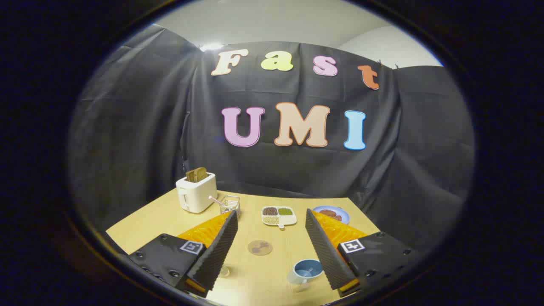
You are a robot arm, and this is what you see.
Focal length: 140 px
does the camera sit more than 20 cm from the round coaster at [259, 247]
Reply YES or NO.
YES
does the camera sit more than 20 cm from the toaster at [196, 192]
Reply YES or NO.
YES
does the camera sit more than 100 cm from the point at [198, 179]
Reply YES or NO.
NO
does the camera sit more than 7 cm from the point at [331, 230]
Reply YES or NO.
YES
